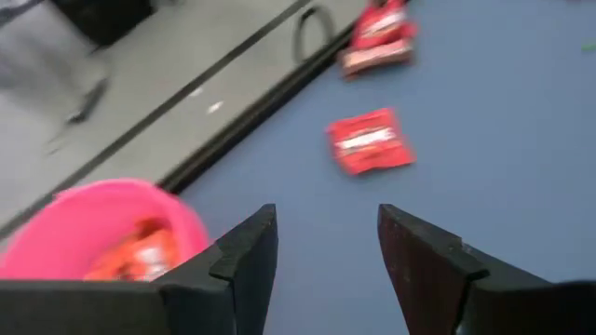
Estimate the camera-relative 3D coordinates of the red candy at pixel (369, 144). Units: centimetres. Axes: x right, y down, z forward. (7.4, -2.7, 32.3)
